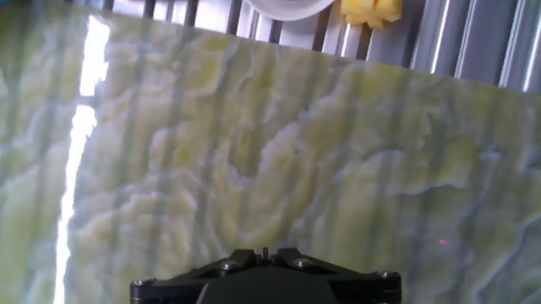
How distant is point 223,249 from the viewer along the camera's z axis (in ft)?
1.184

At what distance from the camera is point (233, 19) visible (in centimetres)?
35.1

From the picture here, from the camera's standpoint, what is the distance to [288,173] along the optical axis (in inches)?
13.84

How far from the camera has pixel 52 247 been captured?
376 millimetres

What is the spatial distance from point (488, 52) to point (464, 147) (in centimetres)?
8.5

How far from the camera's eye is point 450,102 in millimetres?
336

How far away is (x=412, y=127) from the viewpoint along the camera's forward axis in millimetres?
340

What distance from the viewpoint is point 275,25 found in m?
0.348

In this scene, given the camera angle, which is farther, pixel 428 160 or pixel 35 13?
pixel 35 13

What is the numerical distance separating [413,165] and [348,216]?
74 mm

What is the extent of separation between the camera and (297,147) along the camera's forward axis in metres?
0.350

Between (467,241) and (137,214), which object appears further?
(137,214)

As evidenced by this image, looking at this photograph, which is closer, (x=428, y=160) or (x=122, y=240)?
(x=428, y=160)

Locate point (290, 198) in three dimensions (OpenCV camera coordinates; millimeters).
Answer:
(16, 46, 353)

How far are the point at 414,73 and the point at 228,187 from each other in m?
0.196

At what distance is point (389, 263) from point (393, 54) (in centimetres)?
18.9

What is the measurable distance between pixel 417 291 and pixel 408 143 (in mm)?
135

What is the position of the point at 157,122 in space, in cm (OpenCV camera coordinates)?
(-10.9, -2.5, 36.0)

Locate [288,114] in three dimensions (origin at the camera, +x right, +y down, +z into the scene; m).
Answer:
(0.014, -0.031, 0.349)

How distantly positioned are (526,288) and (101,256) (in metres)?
0.393

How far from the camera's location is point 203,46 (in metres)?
0.353
